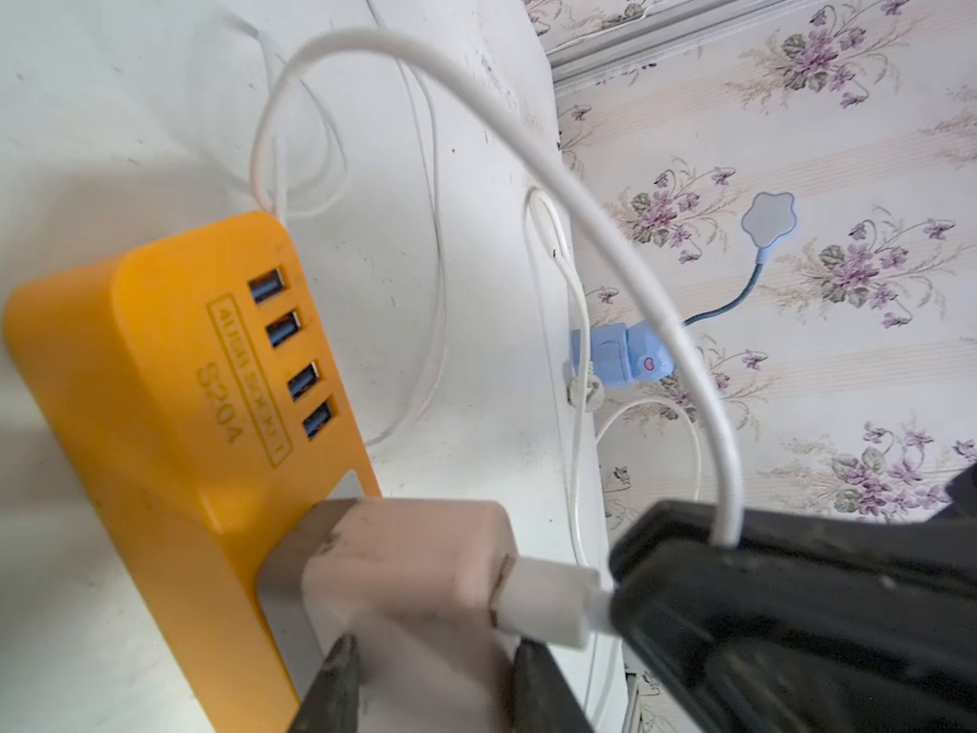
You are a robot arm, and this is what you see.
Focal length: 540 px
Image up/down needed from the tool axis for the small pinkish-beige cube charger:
Up
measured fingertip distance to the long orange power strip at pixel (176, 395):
6.3 cm
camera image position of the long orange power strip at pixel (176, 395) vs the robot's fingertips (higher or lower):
Higher
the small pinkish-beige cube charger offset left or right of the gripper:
Left 0.5 cm
